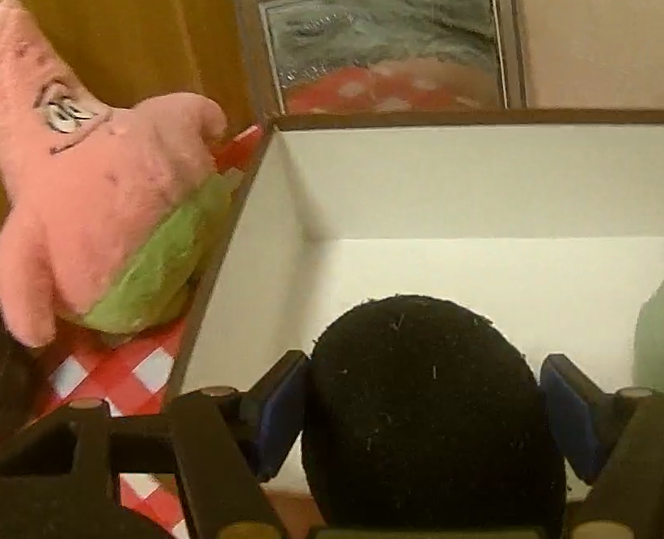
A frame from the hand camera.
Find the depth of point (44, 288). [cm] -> About 35.5 cm.
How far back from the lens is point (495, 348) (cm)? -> About 13.1 cm.
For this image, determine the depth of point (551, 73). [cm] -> About 48.3 cm.
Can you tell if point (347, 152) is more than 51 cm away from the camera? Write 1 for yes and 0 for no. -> 0
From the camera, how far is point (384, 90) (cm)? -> About 46.0 cm.
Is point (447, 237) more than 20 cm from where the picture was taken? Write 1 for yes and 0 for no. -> 1
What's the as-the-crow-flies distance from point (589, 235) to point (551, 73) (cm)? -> About 16.3 cm.
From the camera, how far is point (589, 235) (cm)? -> About 41.6 cm.
